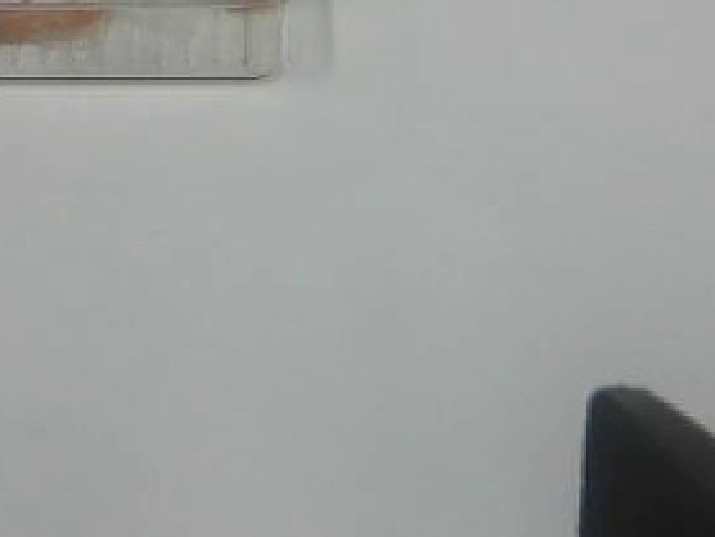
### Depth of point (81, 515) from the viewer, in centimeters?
It's about 36.8 centimeters away.

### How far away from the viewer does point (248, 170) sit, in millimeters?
Maybe 442 millimeters.

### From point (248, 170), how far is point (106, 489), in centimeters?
Close to 12.5 centimeters.

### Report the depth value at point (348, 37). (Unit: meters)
0.481 meters from the camera.

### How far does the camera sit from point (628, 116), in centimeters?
I'd say 46.4 centimeters.

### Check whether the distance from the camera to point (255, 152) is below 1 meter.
Yes.

